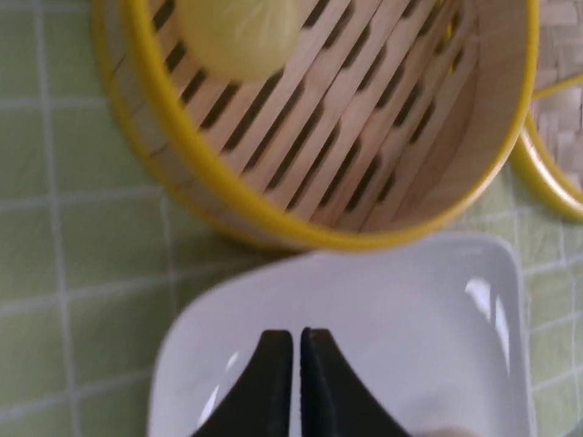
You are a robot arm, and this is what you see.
Would you say pixel (544, 115) sits under 0.48 metres away from the camera?
Yes
Does pixel (130, 192) appear deeper in the image than pixel (146, 43)?
Yes
Can you tell how far pixel (509, 190) is from the camera?
About 0.383 metres
Of pixel (231, 54) and pixel (347, 348), which is a longer way from the camera?
Pixel (347, 348)
How far does the camera sit from pixel (432, 129)?
About 0.301 metres
